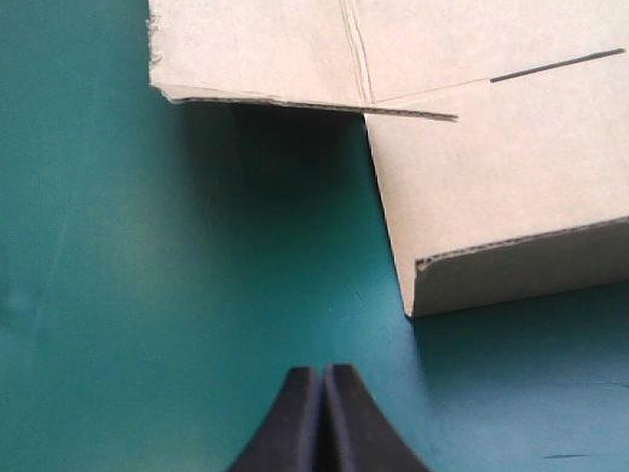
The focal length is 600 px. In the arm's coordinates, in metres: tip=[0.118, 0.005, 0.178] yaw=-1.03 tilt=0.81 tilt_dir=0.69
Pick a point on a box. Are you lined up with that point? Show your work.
Box: pixel (535, 120)
Spot straight below the gripper: (367, 464)
Error right in the picture: about 0.083 m
Error up in the picture: about 0.139 m
Picture right, in the arm's axes = (cos(yaw), sin(yaw)) = (cos(-1.03), sin(-1.03)) = (0.515, -0.857)
Picture up, in the arm's axes = (-sin(yaw), cos(yaw)) = (0.857, 0.515)
Move = error right * picture right + error up * picture up = 0.083 * (0.515, -0.857) + 0.139 * (0.857, 0.515) = (0.162, 0.000) m
New position = tip + move = (0.118, 0.005) + (0.162, 0.000) = (0.280, 0.005) m
Length of the move = sqrt(0.162^2 + 0.000^2) = 0.162 m
Lined up (within 0.02 m)? 0.162 >= 0.02, so no
